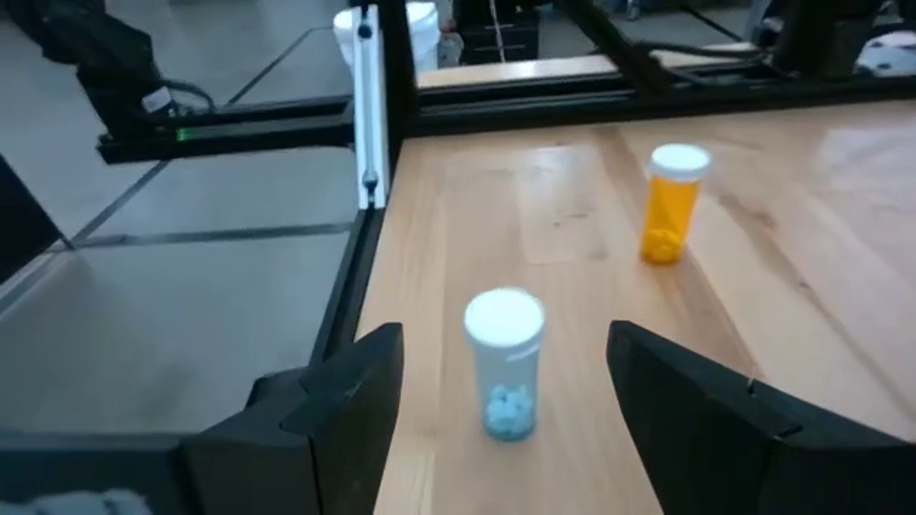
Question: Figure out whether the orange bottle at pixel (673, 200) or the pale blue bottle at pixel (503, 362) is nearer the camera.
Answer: the pale blue bottle

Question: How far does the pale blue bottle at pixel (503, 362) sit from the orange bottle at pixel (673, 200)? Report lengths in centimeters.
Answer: 13.4 cm

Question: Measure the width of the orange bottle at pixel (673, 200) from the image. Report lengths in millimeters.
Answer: 23 mm

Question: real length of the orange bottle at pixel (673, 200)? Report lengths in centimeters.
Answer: 6.5 cm

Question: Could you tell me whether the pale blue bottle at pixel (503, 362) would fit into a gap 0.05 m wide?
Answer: yes

